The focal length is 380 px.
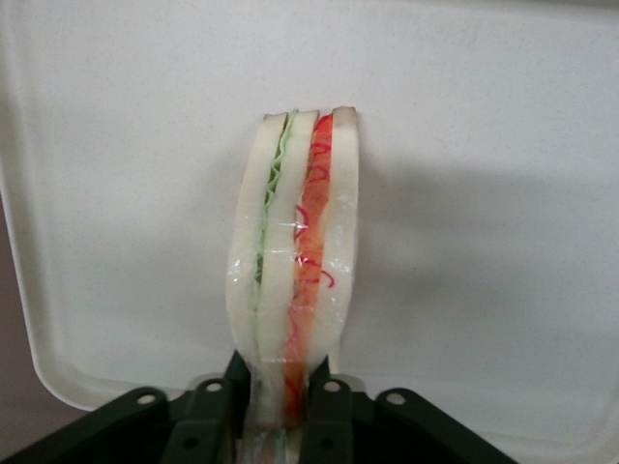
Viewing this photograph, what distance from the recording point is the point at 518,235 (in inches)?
7.80

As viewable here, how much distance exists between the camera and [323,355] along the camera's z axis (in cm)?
13.0

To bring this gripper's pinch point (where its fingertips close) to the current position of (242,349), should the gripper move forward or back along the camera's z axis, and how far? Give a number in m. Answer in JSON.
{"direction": "back", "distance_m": 0.032}

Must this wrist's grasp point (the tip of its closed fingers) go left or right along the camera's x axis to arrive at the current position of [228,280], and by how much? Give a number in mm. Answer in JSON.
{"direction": "left", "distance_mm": 18}

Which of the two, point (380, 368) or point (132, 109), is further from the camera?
point (380, 368)

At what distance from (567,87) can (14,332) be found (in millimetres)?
352

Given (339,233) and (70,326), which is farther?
(70,326)

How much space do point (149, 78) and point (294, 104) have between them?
0.244 ft

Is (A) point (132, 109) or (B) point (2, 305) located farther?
(B) point (2, 305)

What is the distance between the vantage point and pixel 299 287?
0.131 metres

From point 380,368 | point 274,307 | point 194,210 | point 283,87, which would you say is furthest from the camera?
point 380,368

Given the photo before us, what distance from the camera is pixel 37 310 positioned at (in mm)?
234

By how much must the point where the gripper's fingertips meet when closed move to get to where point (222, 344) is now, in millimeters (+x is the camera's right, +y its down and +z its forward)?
(-44, 16, 74)

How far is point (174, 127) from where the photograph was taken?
194 mm

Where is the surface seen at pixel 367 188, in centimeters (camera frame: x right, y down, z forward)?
(2.9, -2.5, 19.6)

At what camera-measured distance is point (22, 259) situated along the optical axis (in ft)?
0.727

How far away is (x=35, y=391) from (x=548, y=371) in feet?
1.128

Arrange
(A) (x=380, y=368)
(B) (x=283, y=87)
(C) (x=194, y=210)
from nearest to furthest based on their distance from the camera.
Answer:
(B) (x=283, y=87)
(C) (x=194, y=210)
(A) (x=380, y=368)

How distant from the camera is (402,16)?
0.555 feet

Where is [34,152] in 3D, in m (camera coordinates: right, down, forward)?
(-0.152, -0.046, 0.204)

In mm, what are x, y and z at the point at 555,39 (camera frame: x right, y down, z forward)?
(109, -89, 167)

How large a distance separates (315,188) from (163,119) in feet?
0.319

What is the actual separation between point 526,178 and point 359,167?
0.277ft

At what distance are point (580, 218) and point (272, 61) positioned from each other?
6.91 inches

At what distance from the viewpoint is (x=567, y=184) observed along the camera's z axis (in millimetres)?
187

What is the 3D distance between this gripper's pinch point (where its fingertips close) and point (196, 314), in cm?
9.1

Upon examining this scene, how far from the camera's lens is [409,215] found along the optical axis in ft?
0.652
